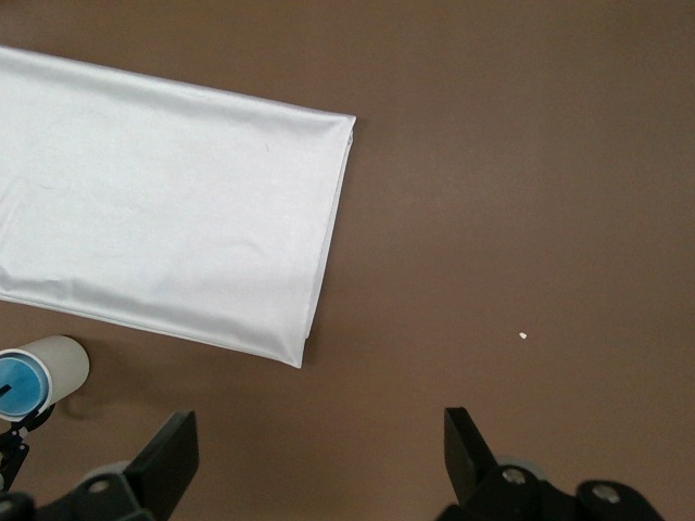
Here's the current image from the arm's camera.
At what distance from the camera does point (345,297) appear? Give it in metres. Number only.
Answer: 0.588
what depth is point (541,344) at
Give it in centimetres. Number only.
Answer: 58.4
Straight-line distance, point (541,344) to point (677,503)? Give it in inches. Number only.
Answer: 11.9
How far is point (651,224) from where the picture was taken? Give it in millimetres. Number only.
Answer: 566
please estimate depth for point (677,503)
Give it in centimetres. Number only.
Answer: 59.5
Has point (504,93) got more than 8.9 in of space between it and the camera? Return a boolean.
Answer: True
